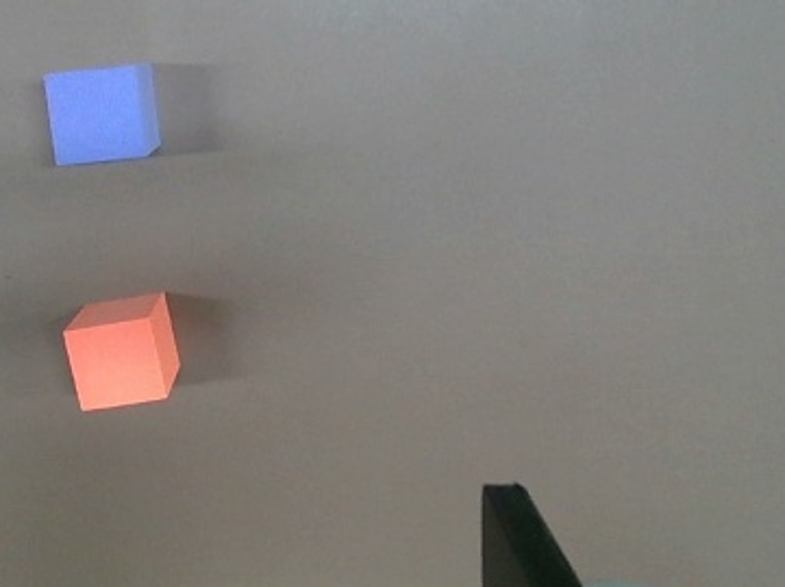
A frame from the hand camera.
<question>Which side of the image, left or right, is nearer to the orange block located at (x=122, y=353)?</question>
<answer>left</answer>
<question>Swinging the camera left or right: which one points it more at the blue block located at (x=103, y=116)?</question>
<answer>left</answer>
